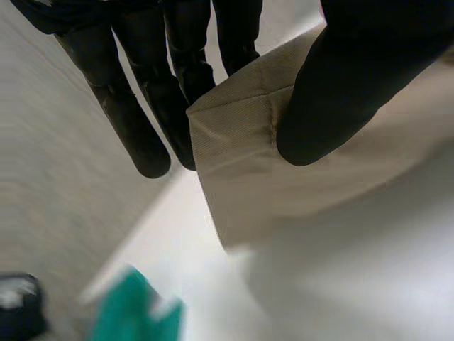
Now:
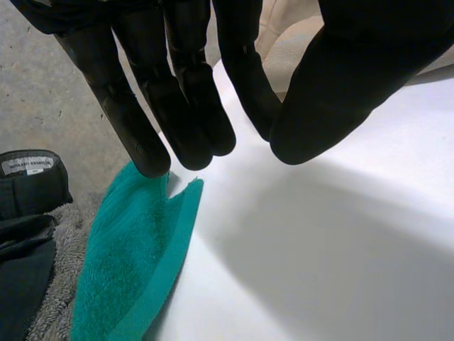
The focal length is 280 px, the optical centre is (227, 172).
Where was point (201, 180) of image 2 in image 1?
[180, 300]
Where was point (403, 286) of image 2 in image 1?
out of view
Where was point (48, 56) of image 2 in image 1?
[27, 172]
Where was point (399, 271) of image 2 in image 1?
out of view
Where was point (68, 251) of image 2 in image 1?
out of view
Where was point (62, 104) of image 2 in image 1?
[37, 215]
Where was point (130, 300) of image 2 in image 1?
out of view
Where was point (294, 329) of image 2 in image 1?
out of view
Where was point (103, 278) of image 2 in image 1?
out of view
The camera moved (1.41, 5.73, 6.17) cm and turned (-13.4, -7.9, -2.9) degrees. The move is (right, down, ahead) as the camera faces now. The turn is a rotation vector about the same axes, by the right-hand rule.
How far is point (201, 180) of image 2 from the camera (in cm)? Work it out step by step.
Same point in image 1: (180, 300)
Lens distortion: small
Without the rotation = (180, 300) rotated by (13.4, 7.9, 2.9) degrees = (217, 225)
Shift in y = 225 - 180 = 45 px
Pixels from centre = 225 - 172 = 53 px
Depth = (focal length · move down - pixels from centre · move ahead) / shift = (280 · 5.73 - 53 · 6.17) / 45 = (1604.4 - 327.01) / 45 = 1277.39 / 45 = 28.4 cm
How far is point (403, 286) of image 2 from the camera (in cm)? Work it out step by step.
Same point in image 1: out of view, so can't triangulate
Depth ≈ 11.0 cm
